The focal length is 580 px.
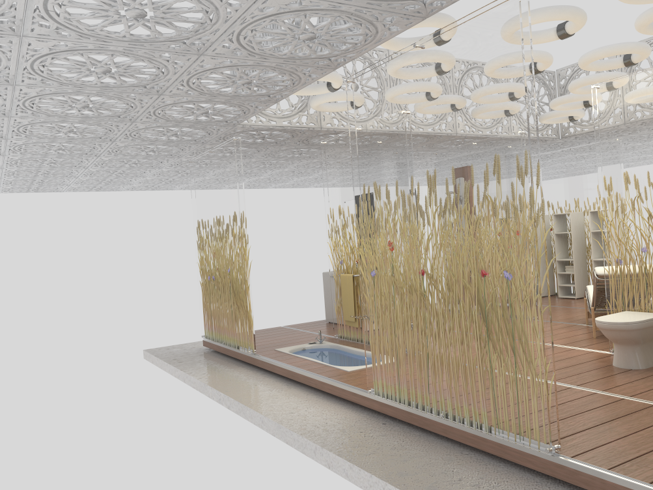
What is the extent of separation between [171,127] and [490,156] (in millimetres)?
4632

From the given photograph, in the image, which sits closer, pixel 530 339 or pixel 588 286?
pixel 530 339

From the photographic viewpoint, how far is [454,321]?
3.81 m

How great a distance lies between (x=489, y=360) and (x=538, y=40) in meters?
3.34

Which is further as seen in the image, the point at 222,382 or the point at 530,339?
the point at 222,382

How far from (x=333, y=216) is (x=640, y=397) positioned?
4207 millimetres

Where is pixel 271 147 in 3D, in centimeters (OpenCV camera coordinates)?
(-85, -151, 894)

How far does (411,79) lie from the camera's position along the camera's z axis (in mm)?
4031

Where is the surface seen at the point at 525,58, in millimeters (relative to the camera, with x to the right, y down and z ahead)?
(1129, -1054, 3268)

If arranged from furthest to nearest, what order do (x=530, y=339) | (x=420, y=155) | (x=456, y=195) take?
(x=420, y=155), (x=456, y=195), (x=530, y=339)

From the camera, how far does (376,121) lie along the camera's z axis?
441cm

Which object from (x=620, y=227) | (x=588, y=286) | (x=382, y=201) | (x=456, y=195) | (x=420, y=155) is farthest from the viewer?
(x=588, y=286)

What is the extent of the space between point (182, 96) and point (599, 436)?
4.55m

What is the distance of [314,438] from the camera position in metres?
4.28

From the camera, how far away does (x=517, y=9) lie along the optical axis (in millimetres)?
3206

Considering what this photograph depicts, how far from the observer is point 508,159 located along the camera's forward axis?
3.33 meters

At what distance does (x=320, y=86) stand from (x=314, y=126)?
3.75 ft

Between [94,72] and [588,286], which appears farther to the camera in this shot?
[588,286]

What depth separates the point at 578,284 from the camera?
9797mm

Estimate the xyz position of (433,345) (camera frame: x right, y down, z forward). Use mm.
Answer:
(742, 695, 4014)

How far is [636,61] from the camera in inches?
249

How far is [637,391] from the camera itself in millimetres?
4305

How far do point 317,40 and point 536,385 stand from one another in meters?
2.86
